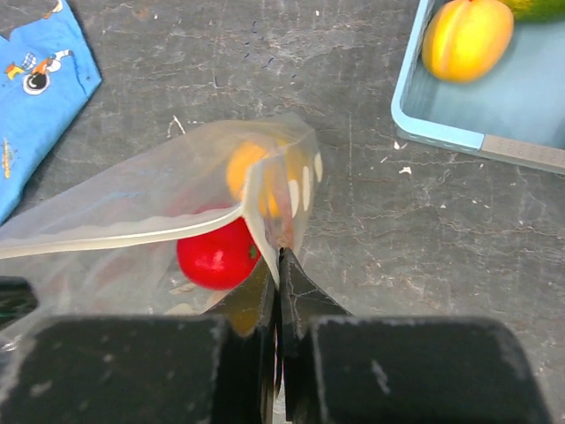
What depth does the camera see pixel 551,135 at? Somewhere near 11.4 inches.
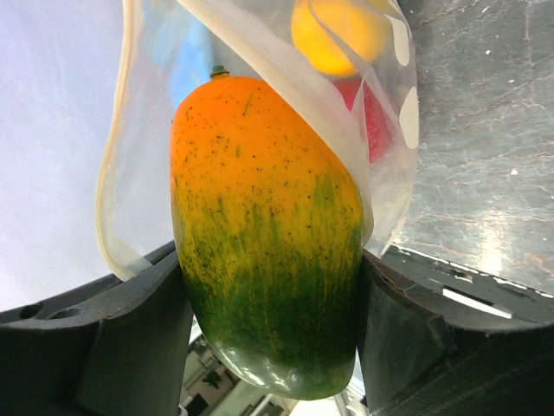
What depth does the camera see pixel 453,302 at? Somewhere near 3.3 inches.
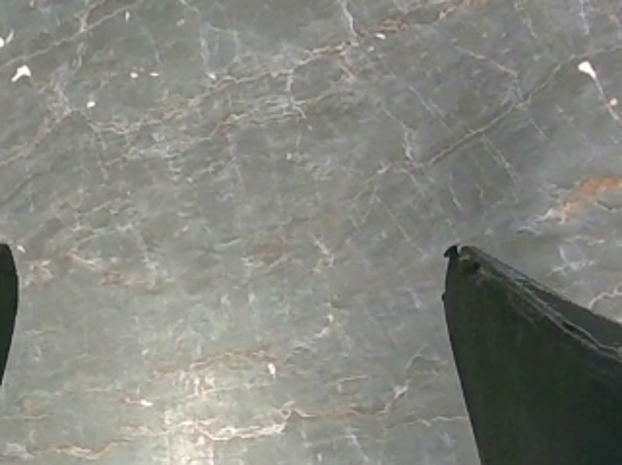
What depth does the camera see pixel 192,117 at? Somewhere near 13.7 inches.
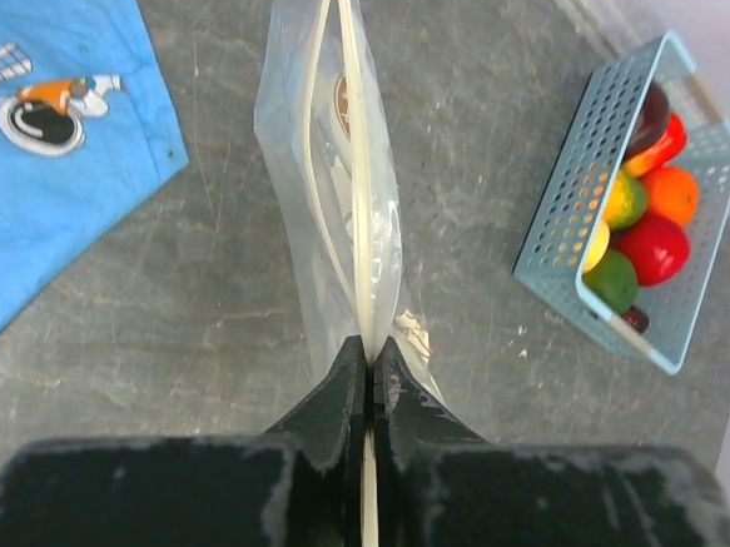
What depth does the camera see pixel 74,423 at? Somewhere near 11.7 inches.
